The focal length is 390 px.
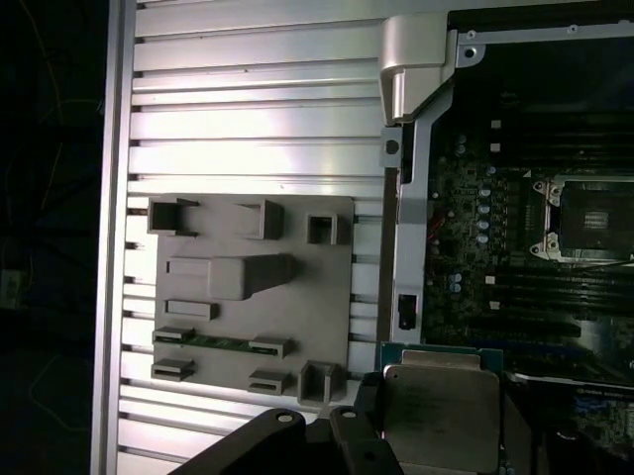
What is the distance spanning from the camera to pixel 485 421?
151 millimetres

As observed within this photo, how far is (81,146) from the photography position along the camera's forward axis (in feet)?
4.581

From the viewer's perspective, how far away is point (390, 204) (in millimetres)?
367

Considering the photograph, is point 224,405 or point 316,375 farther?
point 224,405

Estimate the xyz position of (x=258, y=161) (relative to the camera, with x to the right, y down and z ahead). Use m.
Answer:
(-0.061, -0.089, 0.418)

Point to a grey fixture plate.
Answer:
[248,297]

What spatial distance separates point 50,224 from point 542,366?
1617mm

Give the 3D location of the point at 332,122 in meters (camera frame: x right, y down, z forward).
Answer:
(0.018, -0.125, 0.400)

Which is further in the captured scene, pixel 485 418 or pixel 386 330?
pixel 386 330

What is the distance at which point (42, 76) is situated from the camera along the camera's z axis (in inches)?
56.68

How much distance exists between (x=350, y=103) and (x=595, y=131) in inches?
8.58

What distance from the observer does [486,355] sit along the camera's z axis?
0.165 meters

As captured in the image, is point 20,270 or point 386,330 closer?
point 386,330

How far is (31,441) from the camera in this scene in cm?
149.6

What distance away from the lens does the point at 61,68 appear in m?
1.418

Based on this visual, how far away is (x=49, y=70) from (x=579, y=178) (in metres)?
1.736

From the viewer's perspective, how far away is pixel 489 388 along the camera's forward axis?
0.496 feet

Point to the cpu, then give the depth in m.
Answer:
[441, 416], 0.154 m

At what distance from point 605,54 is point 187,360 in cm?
43.8
